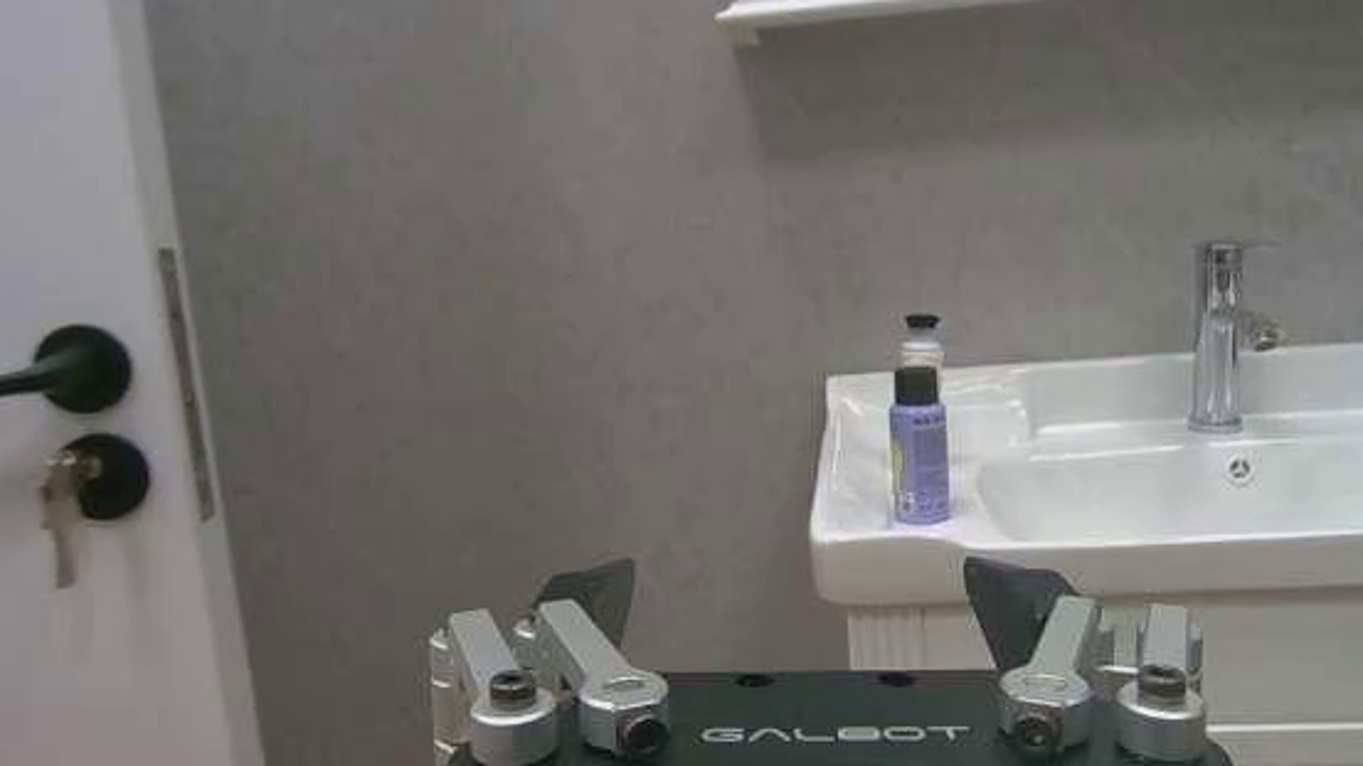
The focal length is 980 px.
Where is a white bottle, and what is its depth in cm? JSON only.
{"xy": [923, 346], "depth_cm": 84.6}
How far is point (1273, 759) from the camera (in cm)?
66.7
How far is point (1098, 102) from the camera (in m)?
0.968
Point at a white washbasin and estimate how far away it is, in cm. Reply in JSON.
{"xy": [1359, 476], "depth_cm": 87.8}
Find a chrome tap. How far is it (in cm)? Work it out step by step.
Location: (1223, 326)
Edges: (1232, 433), (1240, 241)
Apparent size = √((1240 - 1232)² + (433 - 241)²) = 192 px
Real size ≈ 18.8 cm
Depth = focal length · real size / apparent size = 980 · 18.8 / 192 = 96.0 cm
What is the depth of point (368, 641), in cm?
113.3
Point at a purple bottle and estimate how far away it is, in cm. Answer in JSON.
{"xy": [923, 469], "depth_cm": 72.1}
